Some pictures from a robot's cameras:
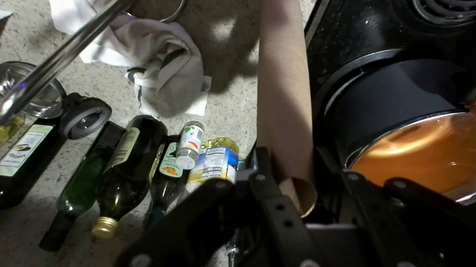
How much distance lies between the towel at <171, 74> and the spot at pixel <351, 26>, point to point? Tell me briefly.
My estimate is 28.7 centimetres.
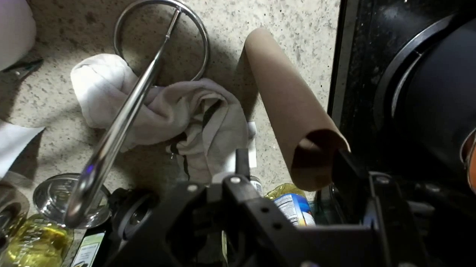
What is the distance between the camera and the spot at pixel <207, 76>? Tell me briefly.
42.5 centimetres or so.
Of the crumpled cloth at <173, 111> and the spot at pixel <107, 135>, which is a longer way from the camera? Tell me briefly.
The crumpled cloth at <173, 111> is more distant.
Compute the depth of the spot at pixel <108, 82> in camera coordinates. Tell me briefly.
38.7 centimetres, roughly.
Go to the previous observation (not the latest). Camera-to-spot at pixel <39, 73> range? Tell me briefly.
Close to 19.5 centimetres.
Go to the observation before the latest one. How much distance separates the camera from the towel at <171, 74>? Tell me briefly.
Depth: 45.6 centimetres.
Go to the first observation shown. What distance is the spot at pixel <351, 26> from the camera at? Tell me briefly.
Maybe 39.1 centimetres.
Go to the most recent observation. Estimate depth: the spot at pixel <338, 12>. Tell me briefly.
Looks like 39.2 centimetres.
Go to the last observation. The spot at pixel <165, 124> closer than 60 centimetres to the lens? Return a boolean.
true
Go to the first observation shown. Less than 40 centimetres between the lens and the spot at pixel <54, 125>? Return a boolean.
false
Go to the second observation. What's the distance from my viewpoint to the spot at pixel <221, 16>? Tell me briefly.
38.1 centimetres.
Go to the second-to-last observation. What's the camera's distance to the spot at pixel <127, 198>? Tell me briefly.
About 47.7 centimetres.
